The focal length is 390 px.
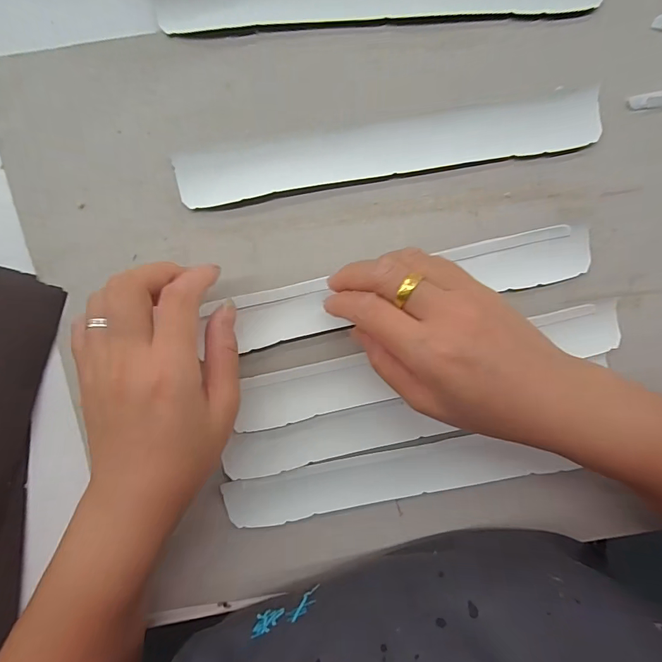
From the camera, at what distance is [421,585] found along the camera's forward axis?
201 mm

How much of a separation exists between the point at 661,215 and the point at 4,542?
1.580ft

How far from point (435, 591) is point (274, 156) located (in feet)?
0.830

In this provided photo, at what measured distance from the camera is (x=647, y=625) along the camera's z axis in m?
0.178

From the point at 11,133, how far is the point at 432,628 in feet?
1.140

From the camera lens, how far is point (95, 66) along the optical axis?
228 millimetres

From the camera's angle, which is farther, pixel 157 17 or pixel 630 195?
pixel 630 195

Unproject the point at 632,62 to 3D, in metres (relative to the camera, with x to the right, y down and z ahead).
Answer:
(0.183, -0.164, 0.238)

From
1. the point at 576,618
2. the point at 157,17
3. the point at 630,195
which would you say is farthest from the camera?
the point at 630,195

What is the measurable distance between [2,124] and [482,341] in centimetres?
29.7

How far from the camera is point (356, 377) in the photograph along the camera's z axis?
0.260m

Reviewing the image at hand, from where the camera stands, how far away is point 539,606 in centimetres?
18.2

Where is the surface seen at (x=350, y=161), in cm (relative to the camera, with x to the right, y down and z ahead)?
(1.2, -10.5, 24.1)

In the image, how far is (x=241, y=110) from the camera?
9.27 inches

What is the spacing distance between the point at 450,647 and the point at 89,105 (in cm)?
33.7

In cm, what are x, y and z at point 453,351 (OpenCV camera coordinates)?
(5.5, 0.9, 17.9)

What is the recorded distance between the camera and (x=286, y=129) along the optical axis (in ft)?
0.781

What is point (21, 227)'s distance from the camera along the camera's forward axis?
0.241 metres

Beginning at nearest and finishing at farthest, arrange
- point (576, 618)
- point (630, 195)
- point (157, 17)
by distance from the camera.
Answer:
point (576, 618), point (157, 17), point (630, 195)

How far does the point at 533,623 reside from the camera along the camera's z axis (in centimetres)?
17.6

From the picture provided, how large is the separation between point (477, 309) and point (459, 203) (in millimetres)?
98

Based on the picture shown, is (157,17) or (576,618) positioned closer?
(576,618)

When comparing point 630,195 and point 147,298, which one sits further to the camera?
point 630,195
